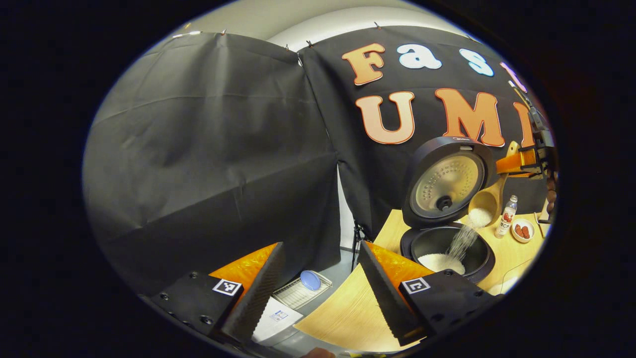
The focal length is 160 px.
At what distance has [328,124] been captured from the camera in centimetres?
97.5

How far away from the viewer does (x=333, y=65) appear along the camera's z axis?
78.6 centimetres

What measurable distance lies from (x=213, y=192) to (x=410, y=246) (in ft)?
1.852

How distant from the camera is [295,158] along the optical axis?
73.2 cm

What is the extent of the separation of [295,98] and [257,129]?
1.241 ft

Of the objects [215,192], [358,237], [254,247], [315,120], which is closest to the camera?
[215,192]

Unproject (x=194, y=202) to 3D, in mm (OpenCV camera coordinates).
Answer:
(-358, 70, 352)

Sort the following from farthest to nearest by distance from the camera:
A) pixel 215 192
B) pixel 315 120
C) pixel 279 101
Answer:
pixel 315 120 → pixel 279 101 → pixel 215 192

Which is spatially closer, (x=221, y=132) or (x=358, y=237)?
(x=221, y=132)

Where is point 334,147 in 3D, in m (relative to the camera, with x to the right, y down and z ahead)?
(0.105, -0.247, 1.013)

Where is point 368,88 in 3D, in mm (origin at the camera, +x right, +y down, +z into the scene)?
(284, -583, 716)

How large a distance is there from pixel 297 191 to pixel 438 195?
56.9 cm

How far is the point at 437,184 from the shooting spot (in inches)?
10.85

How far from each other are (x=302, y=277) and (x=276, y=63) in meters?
1.652

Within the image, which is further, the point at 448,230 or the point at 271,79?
the point at 271,79

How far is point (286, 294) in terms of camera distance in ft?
2.938

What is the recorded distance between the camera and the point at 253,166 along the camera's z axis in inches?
21.64

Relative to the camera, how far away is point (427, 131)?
59.6 centimetres

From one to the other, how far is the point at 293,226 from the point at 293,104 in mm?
732

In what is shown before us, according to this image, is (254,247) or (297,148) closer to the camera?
(254,247)

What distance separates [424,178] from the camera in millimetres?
268

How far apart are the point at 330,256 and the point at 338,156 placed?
0.930m

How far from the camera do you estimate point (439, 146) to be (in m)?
0.207
